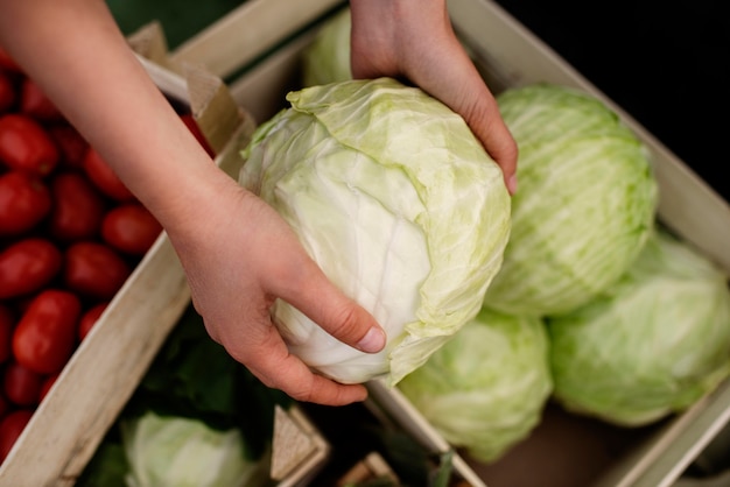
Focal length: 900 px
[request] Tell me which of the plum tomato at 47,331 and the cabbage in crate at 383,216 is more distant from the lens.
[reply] the plum tomato
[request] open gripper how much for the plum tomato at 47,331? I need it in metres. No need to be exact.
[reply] 0.05 metres
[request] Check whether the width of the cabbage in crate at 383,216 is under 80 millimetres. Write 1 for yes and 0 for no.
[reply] 0
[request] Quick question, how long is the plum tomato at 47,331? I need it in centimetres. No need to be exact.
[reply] 7 centimetres
